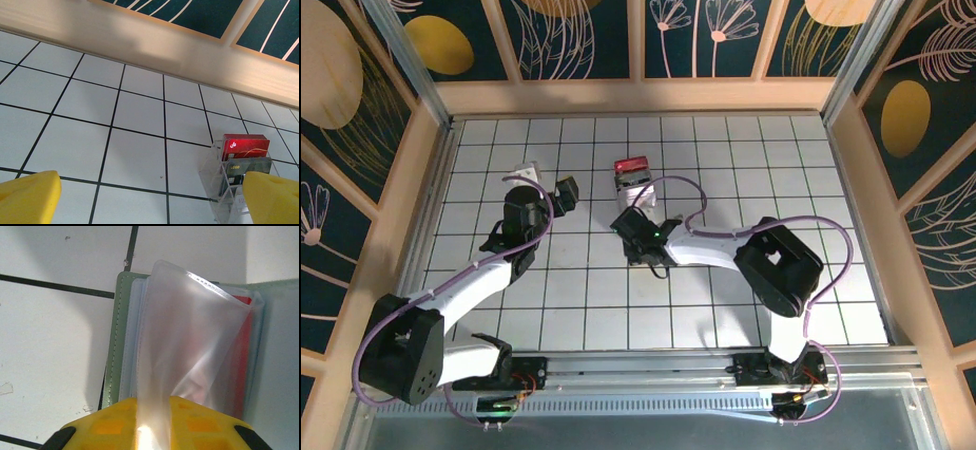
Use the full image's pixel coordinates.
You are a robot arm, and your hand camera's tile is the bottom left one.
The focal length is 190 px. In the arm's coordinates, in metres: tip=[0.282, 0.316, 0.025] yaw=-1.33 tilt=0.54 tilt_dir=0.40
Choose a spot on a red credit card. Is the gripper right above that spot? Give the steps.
Red credit card: at (242, 361)
Going straight down, the gripper lands at: (154, 403)
Error right in the picture ≈ 0.050 m
Error up in the picture ≈ 0.022 m
Picture right, in the arm's axes = (cos(yaw), sin(yaw)) = (cos(-1.33), sin(-1.33)) = (0.238, -0.971)
Picture up, in the arm's axes = (-sin(yaw), cos(yaw)) = (0.971, 0.238)
Move = error right × picture right + error up × picture up = 0.050 × (0.238, -0.971) + 0.022 × (0.971, 0.238) = (0.033, -0.043) m
Target = tip + move = (0.282, 0.316) + (0.033, -0.043) = (0.315, 0.273) m
Length of the move = √(0.033² + (-0.043)²) = 0.054 m
Lined up (within 0.02 m)? 0.054 ≥ 0.02, so no
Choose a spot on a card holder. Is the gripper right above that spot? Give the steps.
Card holder: at (115, 342)
Going straight down, the gripper lands at: (154, 403)
Error right in the picture ≈ -0.022 m
Error up in the picture ≈ 0.034 m
Picture right, in the arm's axes = (cos(yaw), sin(yaw)) = (cos(-1.33), sin(-1.33)) = (0.238, -0.971)
Picture up, in the arm's axes = (-sin(yaw), cos(yaw)) = (0.971, 0.238)
Move = error right × picture right + error up × picture up = -0.022 × (0.238, -0.971) + 0.034 × (0.971, 0.238) = (0.028, 0.029) m
Target = tip + move = (0.282, 0.316) + (0.028, 0.029) = (0.310, 0.345) m
Length of the move = √(0.028² + 0.029²) = 0.040 m
Lined up (within 0.02 m)? 0.040 ≥ 0.02, so no
